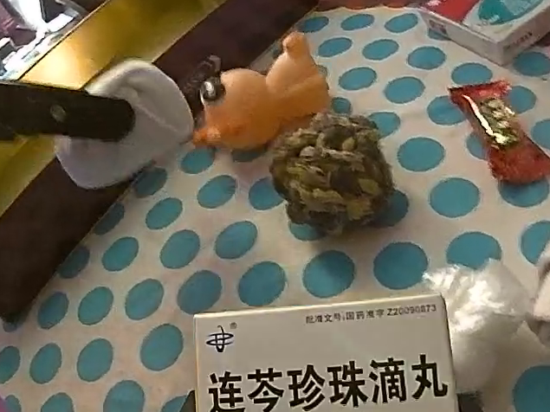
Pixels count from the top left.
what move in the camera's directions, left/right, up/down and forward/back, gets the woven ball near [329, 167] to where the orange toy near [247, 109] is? 4.3 centimeters to the left; 4.2 centimeters up; 5.4 centimeters forward
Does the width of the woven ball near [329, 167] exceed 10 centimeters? No
